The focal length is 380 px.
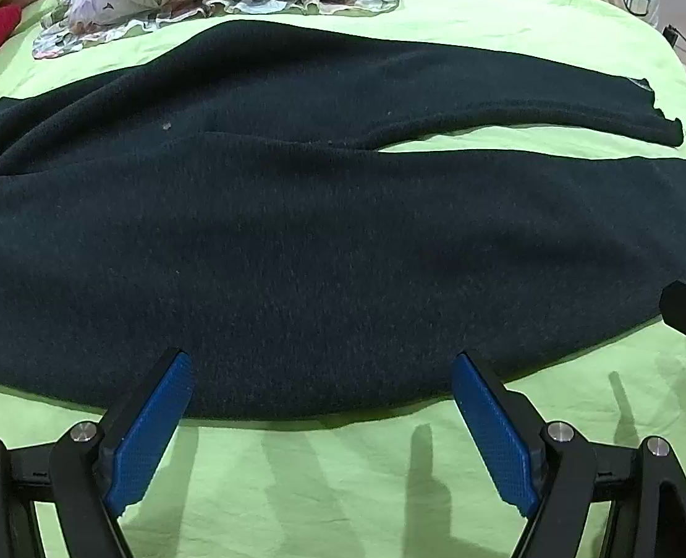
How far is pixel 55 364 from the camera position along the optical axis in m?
0.143

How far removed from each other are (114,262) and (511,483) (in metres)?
0.190

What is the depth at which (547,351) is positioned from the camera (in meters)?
0.161

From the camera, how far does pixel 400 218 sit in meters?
0.187

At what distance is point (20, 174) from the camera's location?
0.206 meters

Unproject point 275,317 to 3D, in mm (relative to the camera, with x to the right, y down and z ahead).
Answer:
(-29, 17, 164)

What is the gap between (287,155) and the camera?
195mm

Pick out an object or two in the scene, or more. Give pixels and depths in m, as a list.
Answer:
- green bedsheet (329, 502): 0.130 m

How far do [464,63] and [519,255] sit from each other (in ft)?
0.703

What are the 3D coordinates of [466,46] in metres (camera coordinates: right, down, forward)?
(0.129, -0.231, 0.317)

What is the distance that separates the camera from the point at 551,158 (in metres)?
0.212

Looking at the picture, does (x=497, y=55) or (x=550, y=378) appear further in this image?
(x=497, y=55)

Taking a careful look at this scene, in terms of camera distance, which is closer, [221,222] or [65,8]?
[221,222]

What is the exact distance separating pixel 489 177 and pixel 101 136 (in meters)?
0.261

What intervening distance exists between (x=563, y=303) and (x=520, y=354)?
41 millimetres

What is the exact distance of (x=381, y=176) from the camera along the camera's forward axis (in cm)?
19.8

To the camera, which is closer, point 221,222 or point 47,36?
point 221,222

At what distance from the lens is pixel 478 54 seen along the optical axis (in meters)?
0.305
